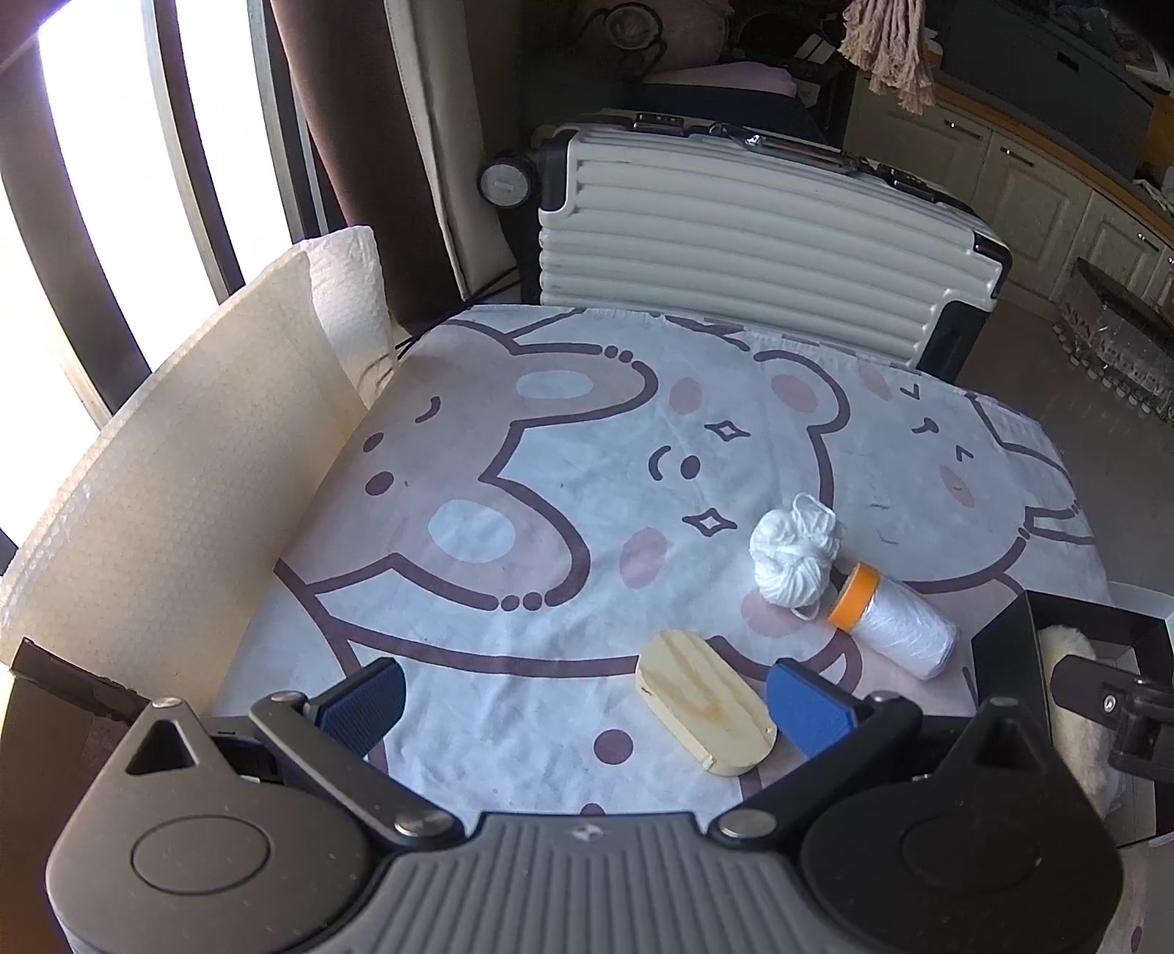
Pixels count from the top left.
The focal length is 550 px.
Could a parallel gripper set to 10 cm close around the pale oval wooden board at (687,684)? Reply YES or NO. YES.
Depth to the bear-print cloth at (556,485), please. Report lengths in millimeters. The depth is 395 mm.
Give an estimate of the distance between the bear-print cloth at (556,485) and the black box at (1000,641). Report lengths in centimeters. Just about 33.5 cm.
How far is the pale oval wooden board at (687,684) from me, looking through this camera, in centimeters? The pale oval wooden board at (687,684) sits about 28.5 cm away.
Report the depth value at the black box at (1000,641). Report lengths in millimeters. Around 283 mm.
